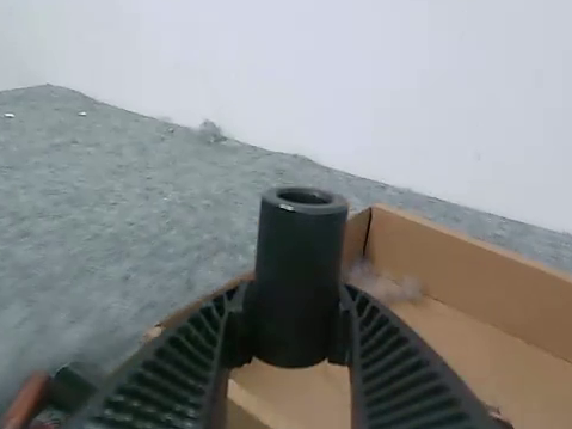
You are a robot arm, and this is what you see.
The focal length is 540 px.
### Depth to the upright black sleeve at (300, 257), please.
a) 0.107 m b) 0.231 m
a

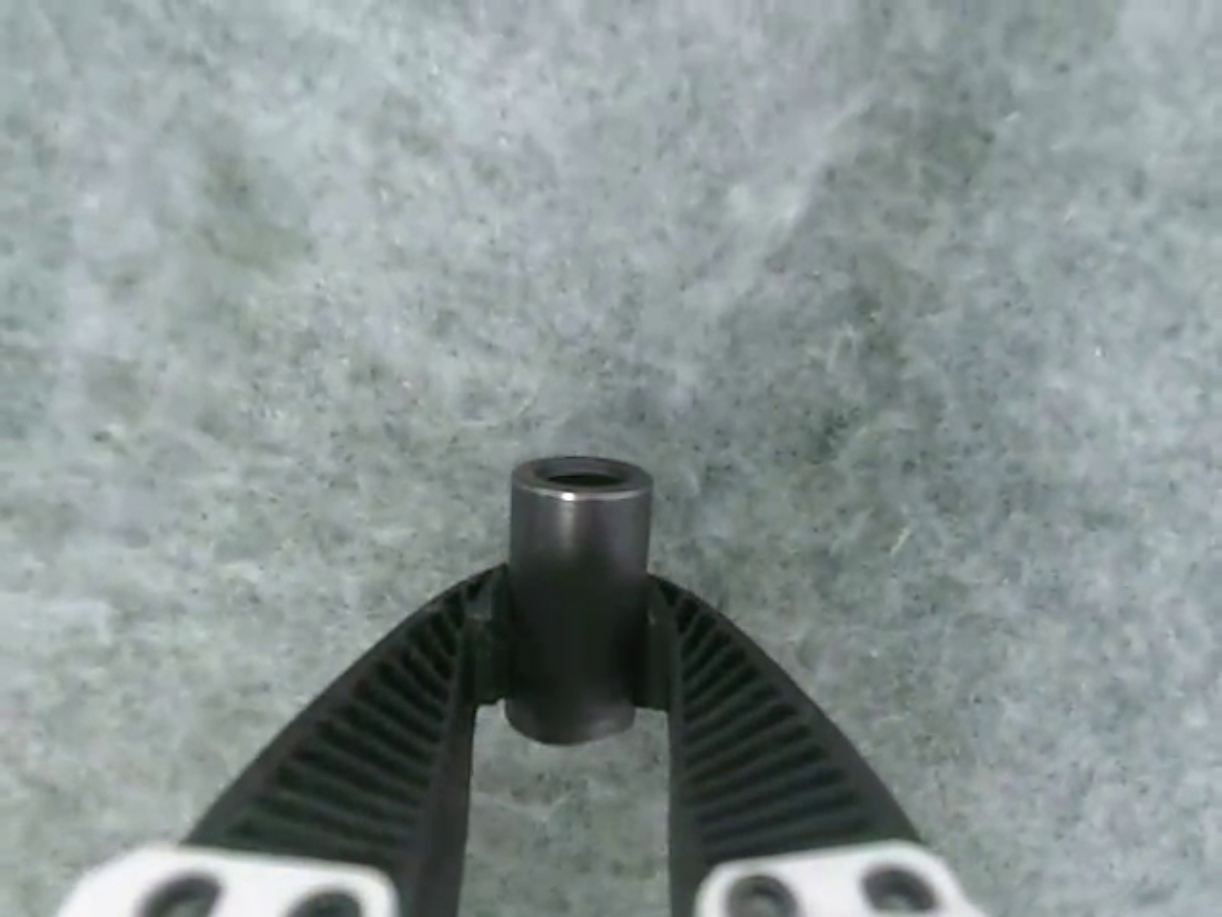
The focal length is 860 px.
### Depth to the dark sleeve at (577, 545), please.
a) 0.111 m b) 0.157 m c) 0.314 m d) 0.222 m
a

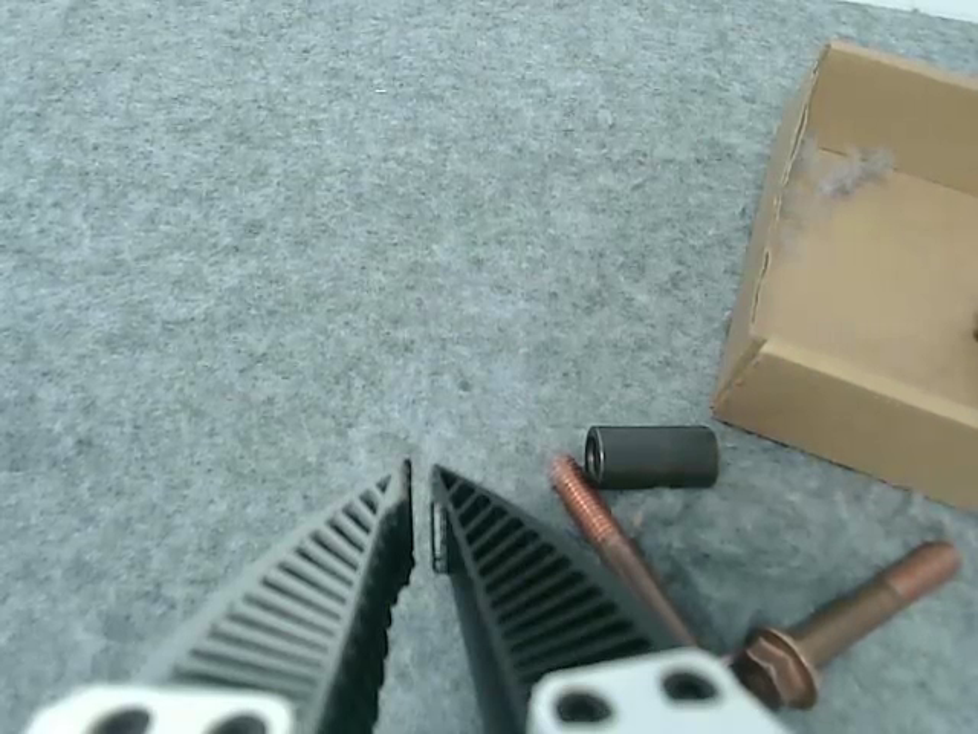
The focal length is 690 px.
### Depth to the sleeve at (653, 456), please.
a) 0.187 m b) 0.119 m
a

